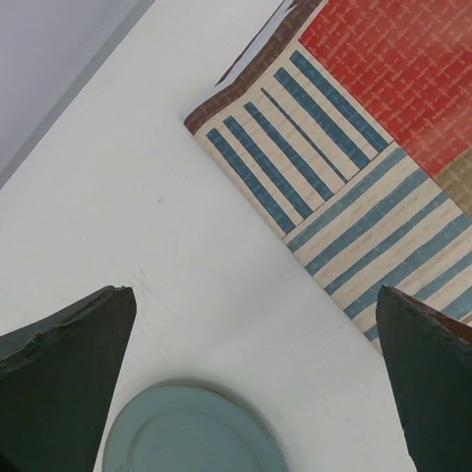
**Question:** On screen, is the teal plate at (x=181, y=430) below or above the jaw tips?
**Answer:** below

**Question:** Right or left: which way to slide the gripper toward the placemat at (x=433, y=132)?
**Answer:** right

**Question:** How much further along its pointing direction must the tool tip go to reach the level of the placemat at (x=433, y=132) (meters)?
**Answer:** 0.213 m

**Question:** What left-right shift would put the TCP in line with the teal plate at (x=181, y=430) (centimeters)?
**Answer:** 7.6 cm left

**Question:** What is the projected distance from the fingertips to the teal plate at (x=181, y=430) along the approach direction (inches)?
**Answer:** 1.9 in

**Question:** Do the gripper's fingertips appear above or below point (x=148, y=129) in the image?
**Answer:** below

